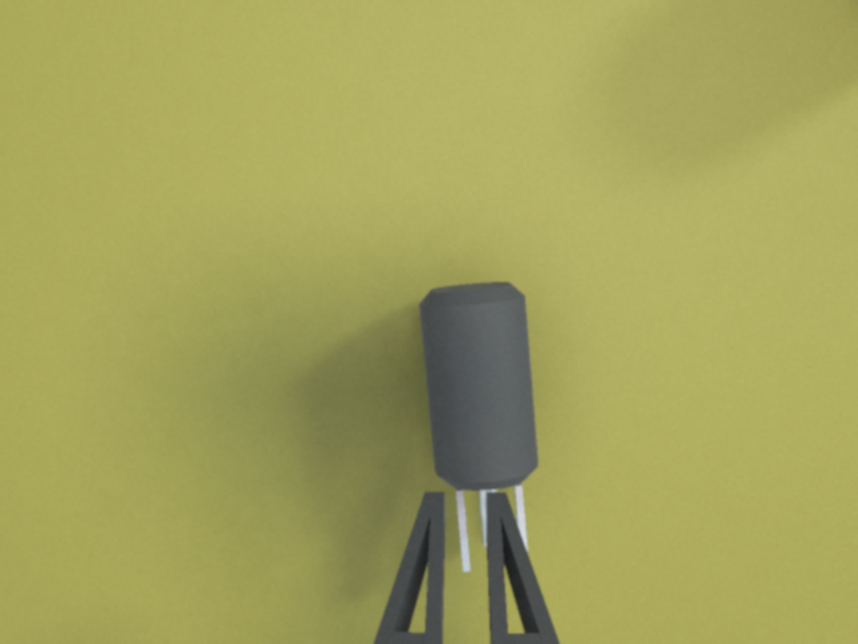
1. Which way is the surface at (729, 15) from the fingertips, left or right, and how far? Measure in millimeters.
59 millimeters right
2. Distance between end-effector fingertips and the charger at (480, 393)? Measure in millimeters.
35 millimeters
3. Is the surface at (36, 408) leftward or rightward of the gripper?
left
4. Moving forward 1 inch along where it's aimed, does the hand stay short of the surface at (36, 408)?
yes
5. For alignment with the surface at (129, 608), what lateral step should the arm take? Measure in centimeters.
8.2 centimeters left
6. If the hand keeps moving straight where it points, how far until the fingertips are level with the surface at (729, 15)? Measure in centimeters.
9.2 centimeters
